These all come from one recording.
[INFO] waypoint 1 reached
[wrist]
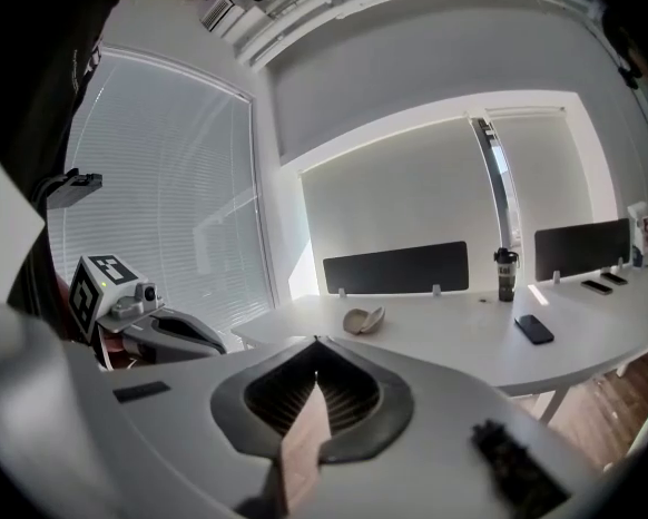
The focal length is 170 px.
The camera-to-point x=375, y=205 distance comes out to 104 centimetres.
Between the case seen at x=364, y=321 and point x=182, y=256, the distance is 86 centimetres.
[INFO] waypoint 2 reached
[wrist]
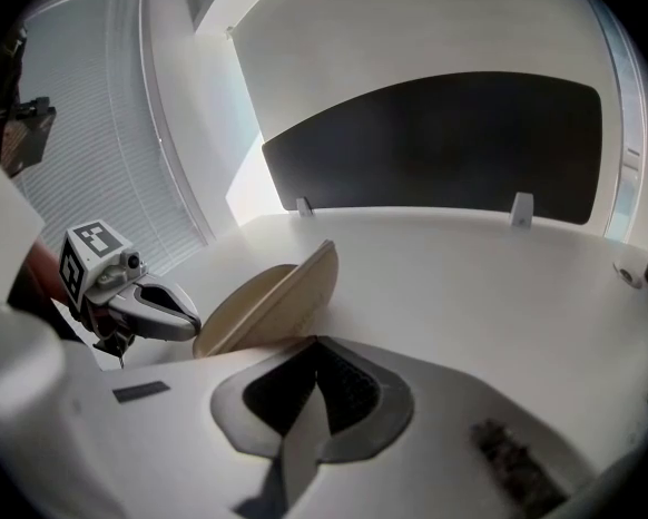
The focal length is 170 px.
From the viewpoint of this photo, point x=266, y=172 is 73 centimetres away.
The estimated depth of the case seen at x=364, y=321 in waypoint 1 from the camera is 65 centimetres.
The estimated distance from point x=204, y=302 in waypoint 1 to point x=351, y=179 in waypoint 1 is 116 centimetres.
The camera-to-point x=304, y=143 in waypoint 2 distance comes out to 37 centimetres.
